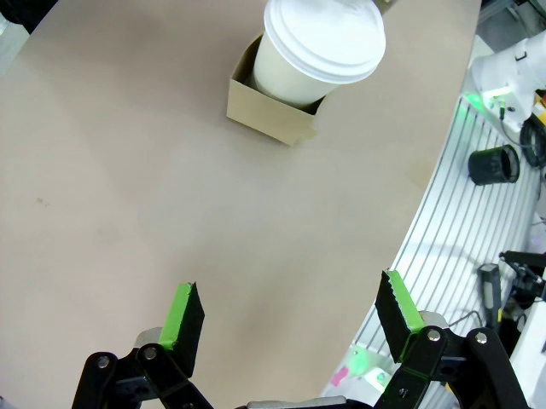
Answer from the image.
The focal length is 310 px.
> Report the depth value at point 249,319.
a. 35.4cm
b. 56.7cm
a
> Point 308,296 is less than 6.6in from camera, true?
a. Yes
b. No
b
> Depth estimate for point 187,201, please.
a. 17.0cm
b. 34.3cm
b
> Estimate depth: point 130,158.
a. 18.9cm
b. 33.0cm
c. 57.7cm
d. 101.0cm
b
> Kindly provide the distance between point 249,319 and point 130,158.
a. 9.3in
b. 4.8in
a
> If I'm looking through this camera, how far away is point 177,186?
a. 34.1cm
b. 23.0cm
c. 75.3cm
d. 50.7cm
a
